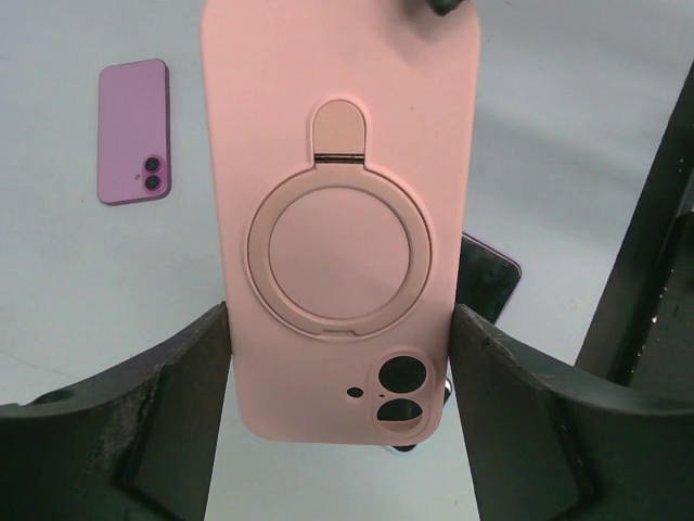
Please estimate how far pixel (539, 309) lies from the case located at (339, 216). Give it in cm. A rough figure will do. 28 cm
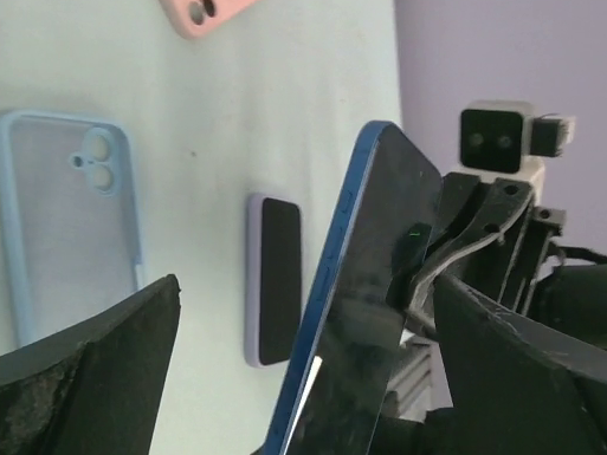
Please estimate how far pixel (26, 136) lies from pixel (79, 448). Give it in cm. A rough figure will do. 20 cm
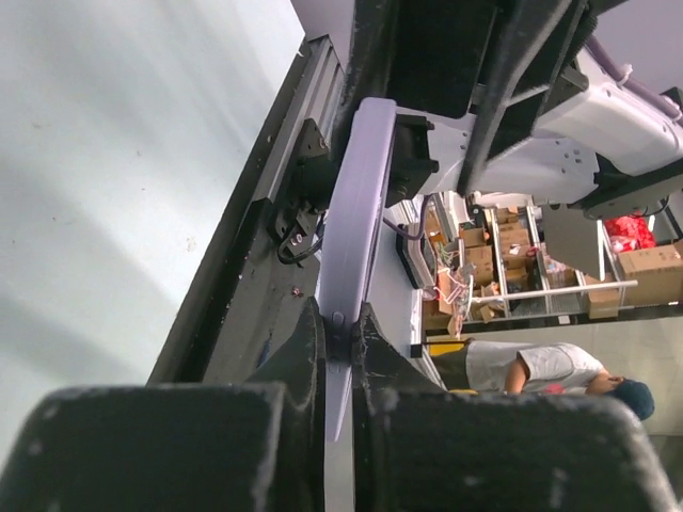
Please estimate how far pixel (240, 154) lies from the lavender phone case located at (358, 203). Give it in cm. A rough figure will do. 31 cm
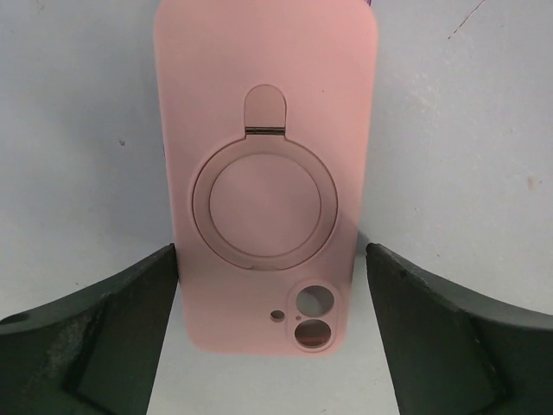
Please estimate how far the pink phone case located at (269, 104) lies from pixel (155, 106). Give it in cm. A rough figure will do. 5 cm
